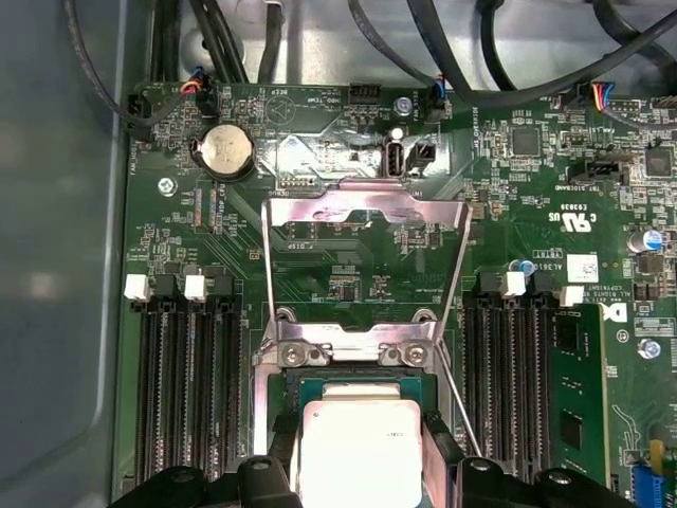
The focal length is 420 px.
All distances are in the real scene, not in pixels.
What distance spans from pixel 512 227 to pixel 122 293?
0.157 m

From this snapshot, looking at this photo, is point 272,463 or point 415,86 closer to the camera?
point 272,463

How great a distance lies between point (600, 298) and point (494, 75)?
0.105 metres

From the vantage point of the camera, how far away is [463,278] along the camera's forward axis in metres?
0.168

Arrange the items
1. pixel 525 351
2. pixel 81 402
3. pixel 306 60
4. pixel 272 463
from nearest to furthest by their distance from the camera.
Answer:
pixel 272 463, pixel 81 402, pixel 525 351, pixel 306 60

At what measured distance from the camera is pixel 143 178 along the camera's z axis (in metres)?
0.166

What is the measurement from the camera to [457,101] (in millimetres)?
175

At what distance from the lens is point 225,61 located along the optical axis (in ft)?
0.601

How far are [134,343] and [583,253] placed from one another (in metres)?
0.182

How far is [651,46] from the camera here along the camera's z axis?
0.172 metres

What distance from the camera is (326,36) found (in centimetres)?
19.0

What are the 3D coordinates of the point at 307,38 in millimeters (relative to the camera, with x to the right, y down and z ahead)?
(-13, -100, 190)

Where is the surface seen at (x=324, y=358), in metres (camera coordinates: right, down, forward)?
(-0.005, 0.038, 0.159)

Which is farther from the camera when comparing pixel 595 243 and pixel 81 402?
pixel 595 243

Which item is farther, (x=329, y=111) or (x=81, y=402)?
(x=329, y=111)

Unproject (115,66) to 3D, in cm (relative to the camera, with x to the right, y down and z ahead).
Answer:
(-8.4, -7.4, 15.9)

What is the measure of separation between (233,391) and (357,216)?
83 millimetres

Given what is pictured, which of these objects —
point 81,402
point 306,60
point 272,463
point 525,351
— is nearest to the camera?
point 272,463

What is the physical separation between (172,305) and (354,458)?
0.084 metres

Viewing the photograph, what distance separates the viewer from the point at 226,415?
0.158 m

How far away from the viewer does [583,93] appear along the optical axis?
166 millimetres

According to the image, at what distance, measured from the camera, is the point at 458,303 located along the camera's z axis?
0.547 feet

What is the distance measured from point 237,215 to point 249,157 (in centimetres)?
2.3
